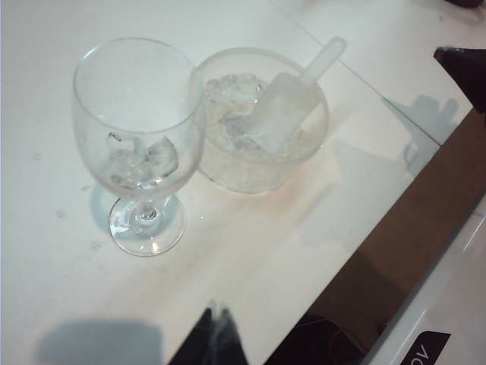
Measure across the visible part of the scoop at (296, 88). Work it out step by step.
Actual span ≈ 5.8 cm
Edges: (278, 73), (316, 104)
Span in pixels = √((316 - 278)² + (104 - 73)²) = 49 px
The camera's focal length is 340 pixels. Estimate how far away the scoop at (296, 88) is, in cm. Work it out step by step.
Depth = focal length × actual span / span in pixels = 340 × 5.8 / 49 = 40.2 cm
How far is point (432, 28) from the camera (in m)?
0.624
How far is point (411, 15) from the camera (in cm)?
62.8
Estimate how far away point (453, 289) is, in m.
0.418
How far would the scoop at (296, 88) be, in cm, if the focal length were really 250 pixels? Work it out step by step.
Depth = focal length × actual span / span in pixels = 250 × 5.8 / 49 = 29.6 cm
